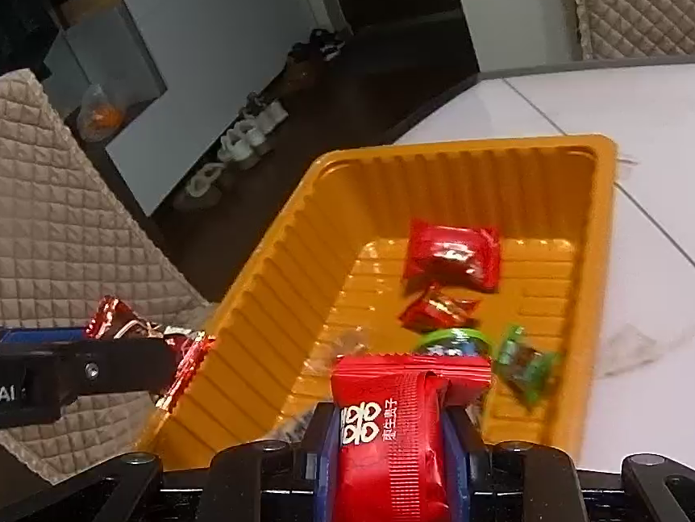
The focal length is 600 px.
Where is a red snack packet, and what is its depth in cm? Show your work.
Location: (442, 253)
Endpoints: (407, 248), (499, 261)
Size in pixels = √((499 − 407)² + (261 − 248)²) = 93 px
Actual size ≈ 6.1 cm
Distance from the camera = focal length × actual size ÷ size in pixels = 600 × 6.1 ÷ 93 = 39.4 cm
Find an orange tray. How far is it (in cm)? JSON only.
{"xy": [321, 275], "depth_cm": 41.4}
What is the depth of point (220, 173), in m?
2.248
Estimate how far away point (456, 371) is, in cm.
14.6
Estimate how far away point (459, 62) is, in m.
2.455
